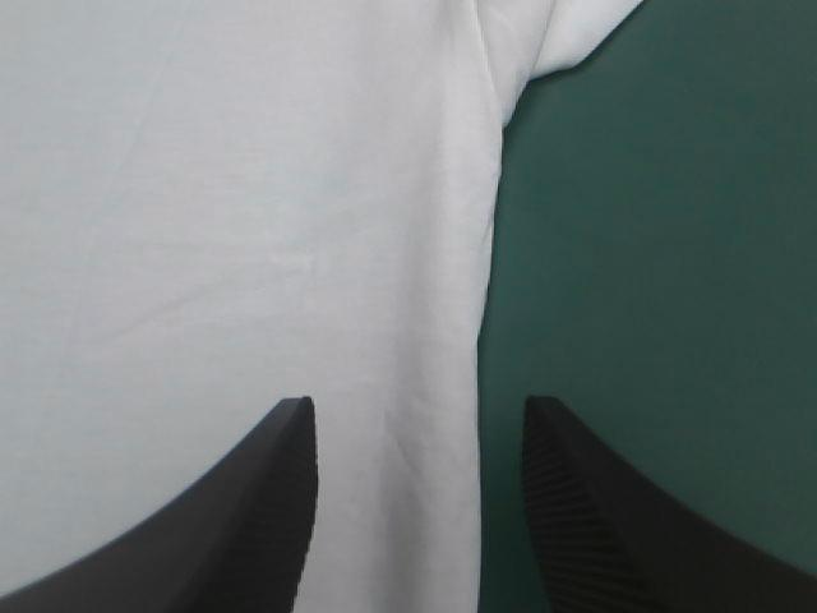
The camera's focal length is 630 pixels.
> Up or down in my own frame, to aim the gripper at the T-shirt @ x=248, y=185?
It's up.
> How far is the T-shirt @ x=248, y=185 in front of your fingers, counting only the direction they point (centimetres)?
Something like 13.2 centimetres.
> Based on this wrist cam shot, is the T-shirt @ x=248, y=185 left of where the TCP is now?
yes
